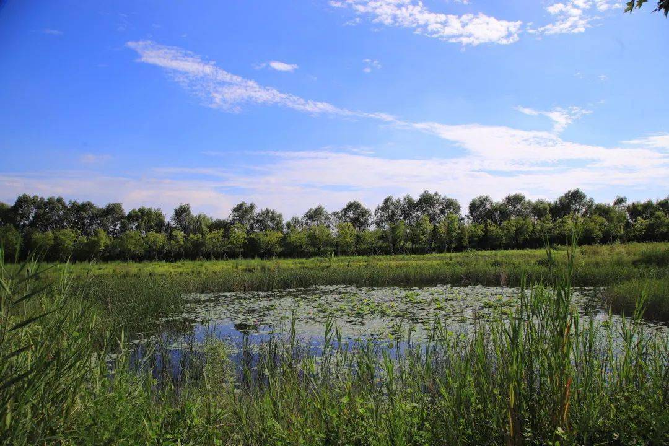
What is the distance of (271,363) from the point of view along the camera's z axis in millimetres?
4352

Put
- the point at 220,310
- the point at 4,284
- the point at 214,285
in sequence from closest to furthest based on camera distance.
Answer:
the point at 4,284
the point at 220,310
the point at 214,285

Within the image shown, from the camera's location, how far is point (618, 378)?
10.4ft

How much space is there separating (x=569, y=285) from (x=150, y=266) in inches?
1201

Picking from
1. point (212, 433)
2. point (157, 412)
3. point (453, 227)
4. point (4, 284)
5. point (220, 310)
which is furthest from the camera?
point (453, 227)

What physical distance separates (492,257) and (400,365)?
25.3 metres

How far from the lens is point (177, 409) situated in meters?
3.46

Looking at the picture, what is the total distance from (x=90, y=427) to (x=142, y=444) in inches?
19.7

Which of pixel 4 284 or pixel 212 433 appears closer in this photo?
pixel 4 284

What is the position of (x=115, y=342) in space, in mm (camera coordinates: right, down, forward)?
(-4604, 2520, 7953)

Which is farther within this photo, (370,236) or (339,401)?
(370,236)

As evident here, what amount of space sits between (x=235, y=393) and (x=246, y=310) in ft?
23.4

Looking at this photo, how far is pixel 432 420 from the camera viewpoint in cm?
293

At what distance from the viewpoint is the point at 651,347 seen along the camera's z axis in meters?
3.68

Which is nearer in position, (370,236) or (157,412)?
(157,412)

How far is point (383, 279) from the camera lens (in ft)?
59.3

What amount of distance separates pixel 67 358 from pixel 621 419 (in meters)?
3.76

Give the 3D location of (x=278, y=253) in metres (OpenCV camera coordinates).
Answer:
(-6.77, 3.63, 45.69)

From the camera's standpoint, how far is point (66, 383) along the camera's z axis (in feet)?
8.51

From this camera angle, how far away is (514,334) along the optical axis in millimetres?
2354

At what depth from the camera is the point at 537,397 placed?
2.65 m

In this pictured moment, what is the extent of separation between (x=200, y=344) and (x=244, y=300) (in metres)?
6.48

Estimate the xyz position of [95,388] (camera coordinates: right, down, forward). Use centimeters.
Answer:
(-194, 134, 307)
